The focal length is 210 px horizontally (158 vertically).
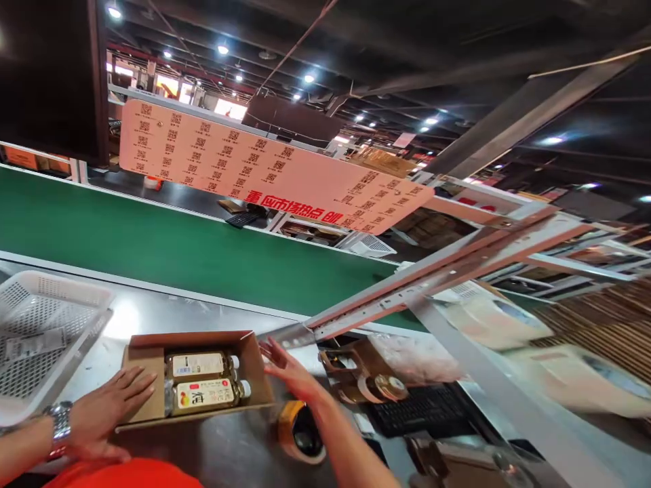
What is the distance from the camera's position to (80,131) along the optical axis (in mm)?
241

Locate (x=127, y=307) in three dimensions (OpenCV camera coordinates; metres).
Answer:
(-0.637, 0.310, 0.546)

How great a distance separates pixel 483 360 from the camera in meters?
0.679

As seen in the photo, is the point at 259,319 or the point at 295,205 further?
the point at 259,319

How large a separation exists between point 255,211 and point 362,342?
4.623 ft

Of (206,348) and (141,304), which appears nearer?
(206,348)

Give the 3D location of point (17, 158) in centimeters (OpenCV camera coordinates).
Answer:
(-197.2, -82.1, 68.0)

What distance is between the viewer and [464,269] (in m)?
0.802

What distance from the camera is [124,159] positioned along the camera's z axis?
28.6cm

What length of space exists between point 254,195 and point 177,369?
0.553 metres

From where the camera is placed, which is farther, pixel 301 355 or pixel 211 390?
pixel 301 355

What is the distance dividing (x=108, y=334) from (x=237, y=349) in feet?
1.462

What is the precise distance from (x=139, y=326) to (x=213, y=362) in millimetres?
344

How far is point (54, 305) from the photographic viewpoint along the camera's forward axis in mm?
405

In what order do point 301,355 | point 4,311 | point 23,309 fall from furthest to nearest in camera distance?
point 301,355 → point 23,309 → point 4,311

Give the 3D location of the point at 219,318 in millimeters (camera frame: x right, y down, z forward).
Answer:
(-385, 409, 799)

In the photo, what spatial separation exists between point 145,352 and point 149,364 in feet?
0.105

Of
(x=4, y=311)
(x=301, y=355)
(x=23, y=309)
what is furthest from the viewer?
(x=301, y=355)

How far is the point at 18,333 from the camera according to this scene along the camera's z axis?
0.292 metres

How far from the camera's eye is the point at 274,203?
1.551ft

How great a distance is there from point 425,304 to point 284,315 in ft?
1.664

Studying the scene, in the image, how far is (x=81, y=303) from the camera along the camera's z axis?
1.547ft

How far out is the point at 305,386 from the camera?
49.1 centimetres
